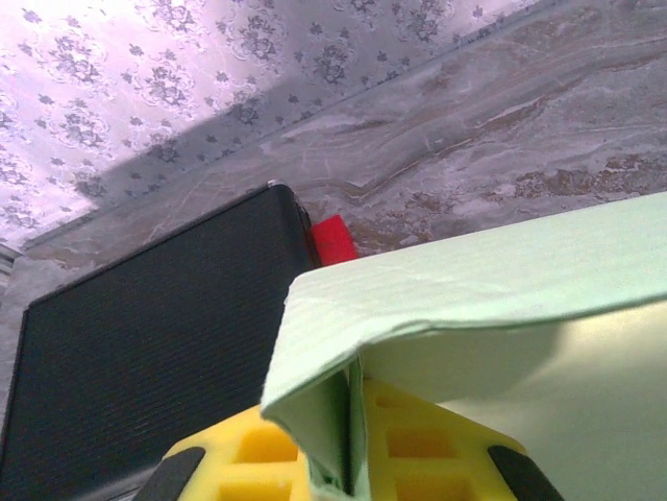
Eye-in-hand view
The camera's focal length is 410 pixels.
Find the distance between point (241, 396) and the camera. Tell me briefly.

Close to 27.6 cm.

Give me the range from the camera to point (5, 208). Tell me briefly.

About 53.3 cm from the camera.

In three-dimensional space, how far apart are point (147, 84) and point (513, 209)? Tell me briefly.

Roughly 39.7 cm.

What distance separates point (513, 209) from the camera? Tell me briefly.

About 34.4 cm.

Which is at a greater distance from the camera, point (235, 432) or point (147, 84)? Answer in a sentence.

That would be point (147, 84).

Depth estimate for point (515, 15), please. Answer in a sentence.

I'd say 46.3 cm.

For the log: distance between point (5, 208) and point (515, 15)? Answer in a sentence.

That's roughly 68.0 cm.

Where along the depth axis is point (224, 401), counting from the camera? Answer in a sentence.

The depth is 27.8 cm.

